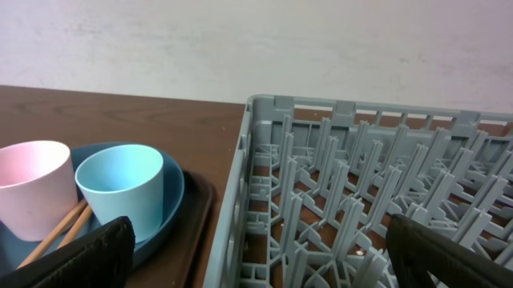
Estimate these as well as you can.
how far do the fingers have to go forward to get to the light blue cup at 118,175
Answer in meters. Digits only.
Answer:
0.166
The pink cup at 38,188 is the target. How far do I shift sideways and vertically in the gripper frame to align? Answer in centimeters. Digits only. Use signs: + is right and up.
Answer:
-19.1, -6.0
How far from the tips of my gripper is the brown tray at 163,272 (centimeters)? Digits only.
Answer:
19.5
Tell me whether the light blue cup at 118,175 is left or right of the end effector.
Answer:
left
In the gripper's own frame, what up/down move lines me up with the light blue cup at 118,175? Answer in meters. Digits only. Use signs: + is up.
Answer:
-0.076
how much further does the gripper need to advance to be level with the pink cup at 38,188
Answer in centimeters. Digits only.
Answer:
11.7
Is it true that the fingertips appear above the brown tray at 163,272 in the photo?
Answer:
yes
